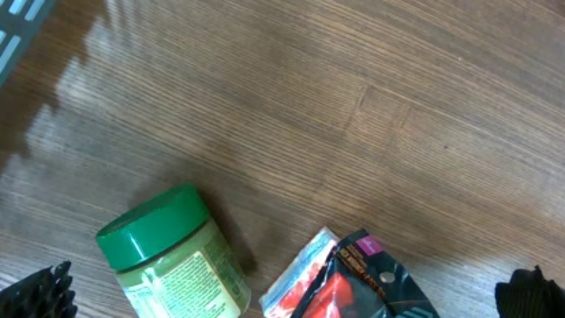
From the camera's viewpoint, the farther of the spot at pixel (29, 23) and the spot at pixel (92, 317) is the spot at pixel (92, 317).
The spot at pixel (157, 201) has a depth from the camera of 0.277 m.
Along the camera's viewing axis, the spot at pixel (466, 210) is 0.345 m out.
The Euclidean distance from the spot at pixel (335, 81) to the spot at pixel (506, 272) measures 0.208 m.
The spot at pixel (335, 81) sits 0.318 m from the camera.
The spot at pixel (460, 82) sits 0.333 m from the camera.
